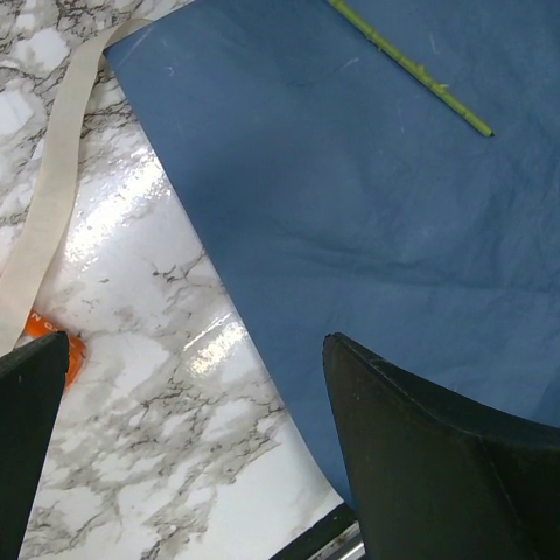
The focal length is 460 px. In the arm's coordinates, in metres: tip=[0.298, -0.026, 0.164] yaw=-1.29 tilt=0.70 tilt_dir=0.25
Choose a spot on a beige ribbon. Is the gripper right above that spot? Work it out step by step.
Beige ribbon: at (53, 201)
Going straight down, the gripper lands at: (198, 274)
Offset right in the image ≈ -0.089 m
Offset up in the image ≈ 0.049 m
Image right, in the arm's axes = (cos(yaw), sin(yaw)) = (cos(-1.29), sin(-1.29)) = (0.277, -0.961)
Image up, in the arm's axes = (-sin(yaw), cos(yaw)) = (0.961, 0.277)
Move = offset right × image right + offset up × image up = -0.089 × (0.277, -0.961) + 0.049 × (0.961, 0.277) = (0.022, 0.099) m
New position = tip + move = (0.298, -0.026) + (0.022, 0.099) = (0.320, 0.073) m
Length of the move = √(0.022² + 0.099²) = 0.101 m
Lined up (within 0.02 m)? 0.101 ≥ 0.02, so no
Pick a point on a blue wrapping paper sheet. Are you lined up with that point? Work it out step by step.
Blue wrapping paper sheet: at (354, 210)
Going straight down, the gripper lands at: (198, 274)
Offset right in the image ≈ 0.099 m
Offset up in the image ≈ 0.041 m
Image right, in the arm's axes = (cos(yaw), sin(yaw)) = (cos(-1.29), sin(-1.29)) = (0.277, -0.961)
Image up, in the arm's axes = (-sin(yaw), cos(yaw)) = (0.961, 0.277)
Move = offset right × image right + offset up × image up = 0.099 × (0.277, -0.961) + 0.041 × (0.961, 0.277) = (0.067, -0.084) m
New position = tip + move = (0.298, -0.026) + (0.067, -0.084) = (0.365, -0.110) m
Length of the move = √(0.067² + (-0.084)²) = 0.107 m
Lined up (within 0.02 m)? 0.107 ≥ 0.02, so no
